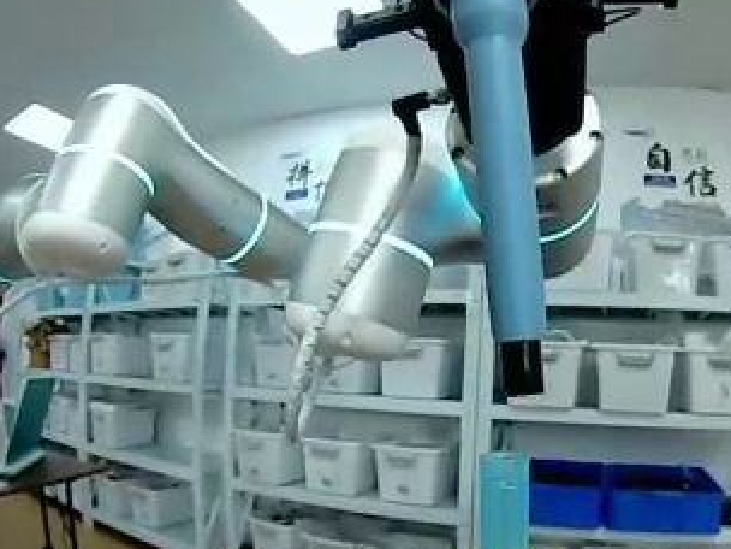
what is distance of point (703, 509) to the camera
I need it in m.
That's 1.245 m.
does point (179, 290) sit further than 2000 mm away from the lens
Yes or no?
yes
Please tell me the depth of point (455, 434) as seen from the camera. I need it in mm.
Somewhere near 2181 mm.
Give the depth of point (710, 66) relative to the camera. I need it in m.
About 1.943 m.
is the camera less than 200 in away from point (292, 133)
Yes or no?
yes
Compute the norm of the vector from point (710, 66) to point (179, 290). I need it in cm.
Close to 294.4 cm.
